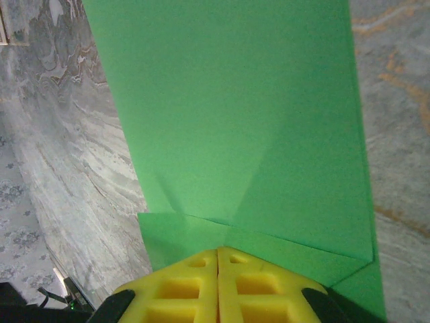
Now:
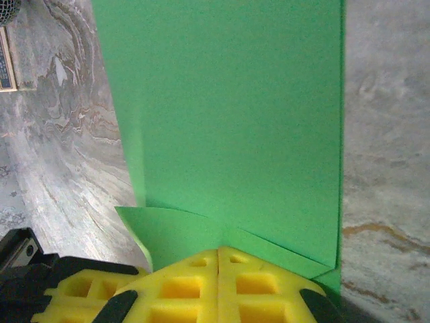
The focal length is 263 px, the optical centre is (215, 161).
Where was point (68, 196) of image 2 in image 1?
[66, 161]
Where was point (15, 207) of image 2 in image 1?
[12, 179]
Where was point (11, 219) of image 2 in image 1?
[8, 191]
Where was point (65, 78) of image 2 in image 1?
[61, 13]
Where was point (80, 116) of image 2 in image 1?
[80, 59]
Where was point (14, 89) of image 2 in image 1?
[4, 43]
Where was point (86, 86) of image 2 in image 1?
[86, 17]
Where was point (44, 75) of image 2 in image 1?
[36, 17]
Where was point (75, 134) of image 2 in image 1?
[74, 85]
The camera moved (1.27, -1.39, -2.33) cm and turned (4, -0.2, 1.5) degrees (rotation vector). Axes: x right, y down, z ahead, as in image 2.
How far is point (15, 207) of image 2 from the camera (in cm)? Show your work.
In image 1: (12, 179)
Lens distortion: small
Without the rotation = (12, 179) rotated by (-4, 0.2, -1.5) degrees = (13, 203)
Disparity in y = 203 - 207 = -4 px, too small to triangulate
Depth by eye ≈ 60.7 cm
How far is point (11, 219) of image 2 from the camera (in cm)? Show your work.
In image 1: (8, 191)
Lens distortion: small
Without the rotation = (8, 191) rotated by (-4, 0.2, -1.5) degrees = (8, 215)
Disparity in y = 215 - 219 = -4 px, too small to triangulate
Depth by eye ≈ 60.1 cm
